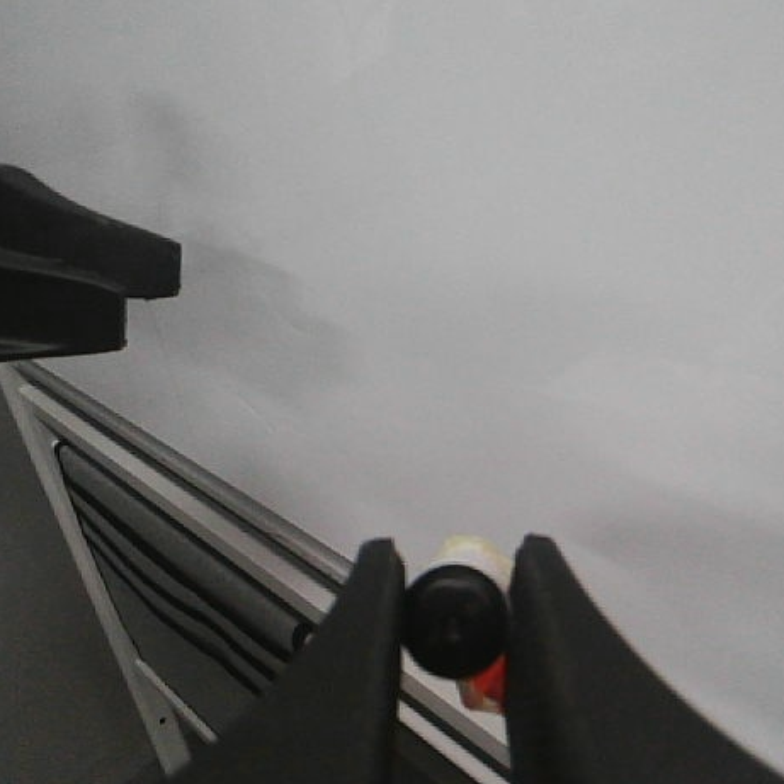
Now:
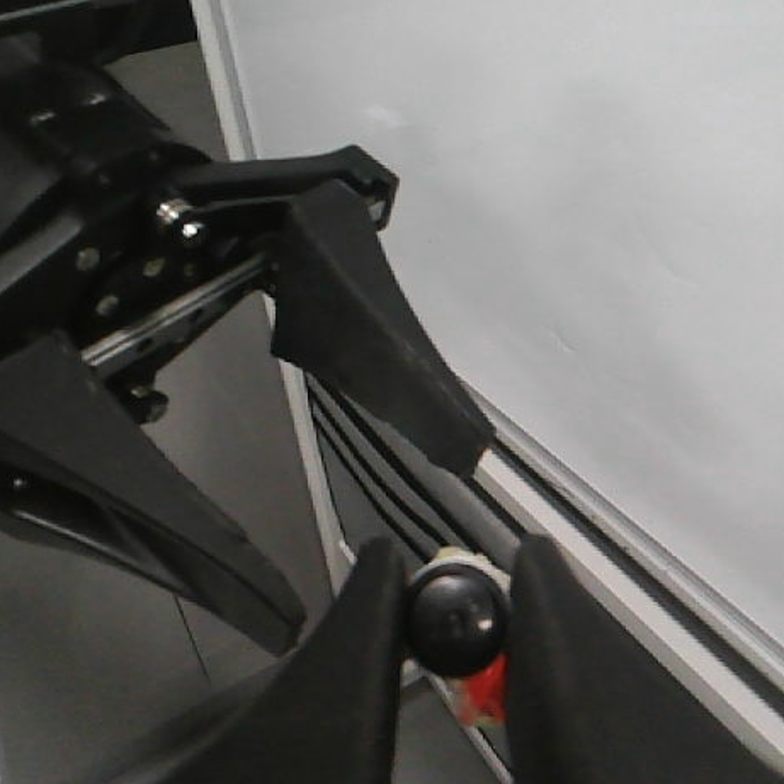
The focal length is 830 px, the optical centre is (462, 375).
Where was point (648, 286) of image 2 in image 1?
[282, 343]
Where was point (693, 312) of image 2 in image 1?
[313, 357]
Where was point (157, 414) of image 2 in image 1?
moved
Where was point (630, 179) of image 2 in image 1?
[246, 258]
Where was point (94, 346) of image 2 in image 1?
out of view
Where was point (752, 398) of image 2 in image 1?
[367, 418]
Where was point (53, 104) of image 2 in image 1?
out of view
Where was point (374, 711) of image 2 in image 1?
on the gripper
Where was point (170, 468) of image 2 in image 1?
moved
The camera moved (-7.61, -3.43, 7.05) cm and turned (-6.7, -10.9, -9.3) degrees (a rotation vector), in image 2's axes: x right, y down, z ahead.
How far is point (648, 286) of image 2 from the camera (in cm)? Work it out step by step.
In image 1: (282, 343)
Lens distortion: small
Without the rotation = (282, 343) rotated by (6.7, 10.9, 9.3) degrees = (456, 231)
Parallax in x = 456 − 648 = -192 px
Pixels from centre = 456 − 462 = -6 px
Depth = (focal length × move right − pixels from centre × move ahead) / parallax = (830 × (-7.61) − (-6) × 7.05) / (-192) = (-6316.3 − (-42.3)) / (-192) = -6274 / (-192) = 32.7 cm
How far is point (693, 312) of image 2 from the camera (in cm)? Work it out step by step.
In image 1: (313, 357)
Lens distortion: small
Without the rotation = (313, 357) rotated by (6.7, 10.9, 9.3) degrees = (484, 249)
Parallax in x = 484 − 693 = -209 px
Pixels from centre = 484 − 462 = 22 px
Depth = (focal length × move right − pixels from centre × move ahead) / parallax = (830 × (-7.61) − 22 × 7.05) / (-209) = (-6316.3 − 155.1) / (-209) = -6471.4 / (-209) = 31.0 cm
